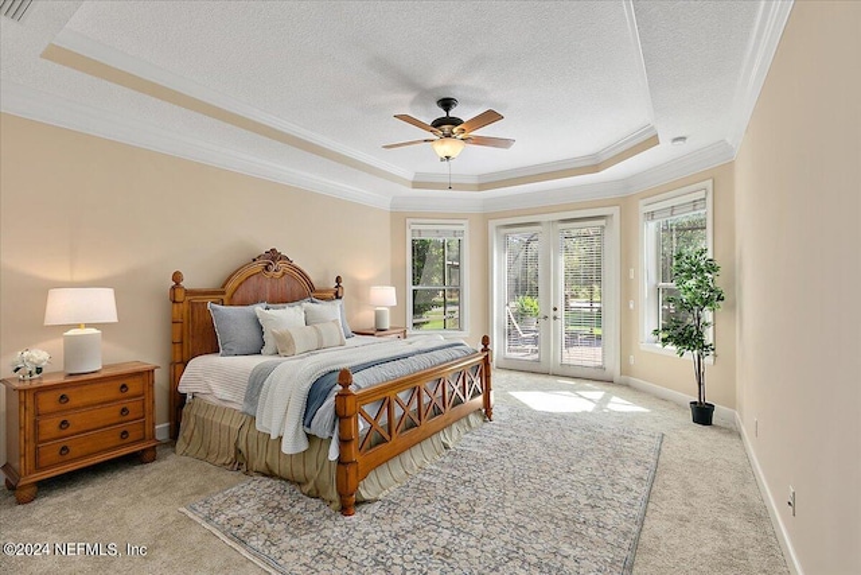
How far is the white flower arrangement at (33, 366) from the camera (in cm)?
270.3
